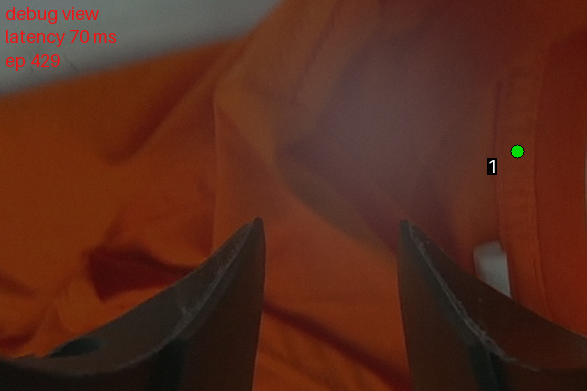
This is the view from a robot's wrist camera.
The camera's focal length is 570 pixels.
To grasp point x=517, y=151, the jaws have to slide right.
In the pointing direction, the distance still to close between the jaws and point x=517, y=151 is 34 mm.
